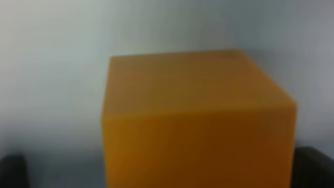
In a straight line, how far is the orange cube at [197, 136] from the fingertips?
I'd put it at 0.038 m.
